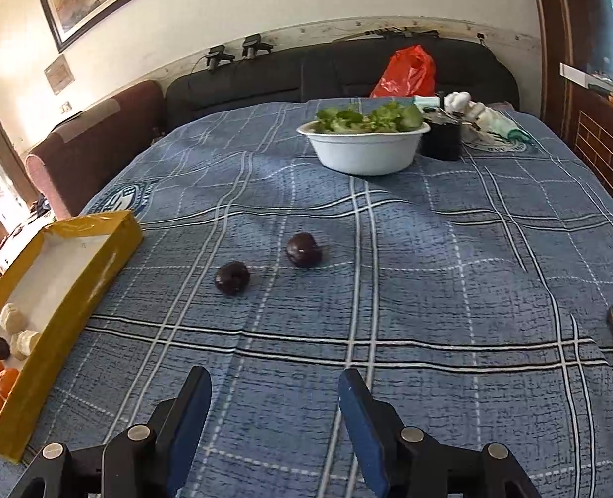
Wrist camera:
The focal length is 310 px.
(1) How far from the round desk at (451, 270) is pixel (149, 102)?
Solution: approx. 76.6 inches
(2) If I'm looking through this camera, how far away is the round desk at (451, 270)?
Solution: approx. 8.7 inches
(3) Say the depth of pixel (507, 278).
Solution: approx. 7.6 inches
